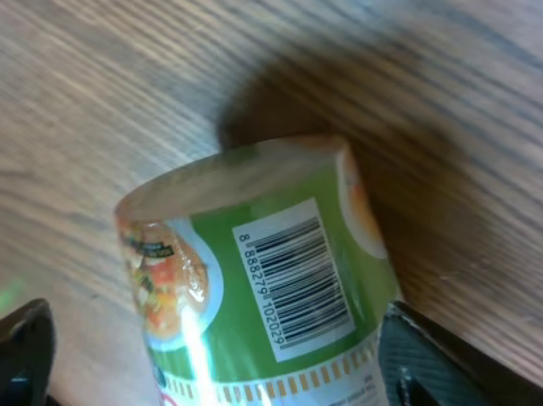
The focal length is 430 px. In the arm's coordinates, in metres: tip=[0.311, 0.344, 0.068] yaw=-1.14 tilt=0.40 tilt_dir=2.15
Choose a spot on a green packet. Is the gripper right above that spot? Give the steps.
Green packet: at (263, 280)
Spot straight below the gripper: (223, 306)
Offset right in the picture ~ 0.007 m
Offset up in the picture ~ 0.007 m
Picture right, in the arm's axes = (cos(yaw), sin(yaw)) = (cos(-1.14), sin(-1.14)) = (0.418, -0.909)
Picture up, in the arm's axes = (-sin(yaw), cos(yaw)) = (0.909, 0.418)
Move = offset right * picture right + offset up * picture up = 0.007 * (0.418, -0.909) + 0.007 * (0.909, 0.418) = (0.009, -0.003) m
Target = tip + move = (0.311, 0.344) + (0.009, -0.003) = (0.320, 0.341) m
Distance to move = sqrt(0.009**2 + (-0.003)**2) = 0.009 m
Lined up (within 0.02 m)? 0.009 < 0.02, so yes
